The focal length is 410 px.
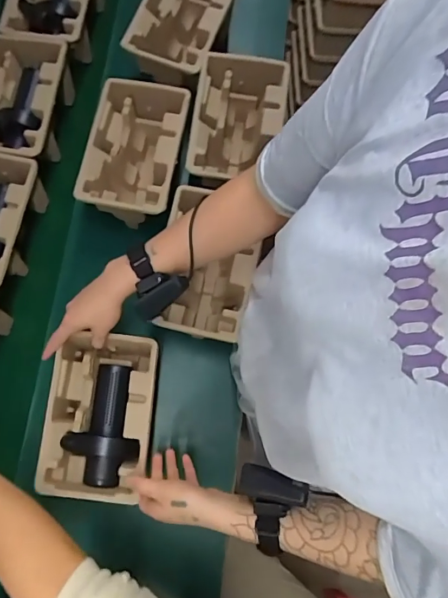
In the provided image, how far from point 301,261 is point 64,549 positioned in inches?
16.31

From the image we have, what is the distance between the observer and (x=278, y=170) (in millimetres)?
392

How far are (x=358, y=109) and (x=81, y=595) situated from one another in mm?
506

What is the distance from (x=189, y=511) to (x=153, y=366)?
198 mm

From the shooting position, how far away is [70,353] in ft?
2.093

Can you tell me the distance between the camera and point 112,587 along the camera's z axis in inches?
16.77

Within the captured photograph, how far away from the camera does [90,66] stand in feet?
2.787

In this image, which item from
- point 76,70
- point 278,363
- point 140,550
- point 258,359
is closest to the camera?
point 278,363

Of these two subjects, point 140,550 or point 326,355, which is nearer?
point 326,355

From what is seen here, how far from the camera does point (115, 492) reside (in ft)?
1.741

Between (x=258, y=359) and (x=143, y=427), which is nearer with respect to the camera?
(x=258, y=359)

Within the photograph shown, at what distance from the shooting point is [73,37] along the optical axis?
2.370ft

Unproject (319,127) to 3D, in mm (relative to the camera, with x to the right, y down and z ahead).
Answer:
(68, -128, 336)

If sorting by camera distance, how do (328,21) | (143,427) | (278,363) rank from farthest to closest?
(328,21) → (143,427) → (278,363)

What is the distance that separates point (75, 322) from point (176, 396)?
215 mm

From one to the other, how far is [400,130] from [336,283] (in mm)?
89

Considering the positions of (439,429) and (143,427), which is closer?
(439,429)

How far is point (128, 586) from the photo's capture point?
0.437m

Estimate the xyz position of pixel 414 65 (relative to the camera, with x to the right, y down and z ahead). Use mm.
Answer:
(95, -119, 238)

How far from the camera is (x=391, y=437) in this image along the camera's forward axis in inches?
9.57

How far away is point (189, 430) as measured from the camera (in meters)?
0.664

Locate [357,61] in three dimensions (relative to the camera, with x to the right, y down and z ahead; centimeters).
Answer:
(8.2, -14.9, 28.8)

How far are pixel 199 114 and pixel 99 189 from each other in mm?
200
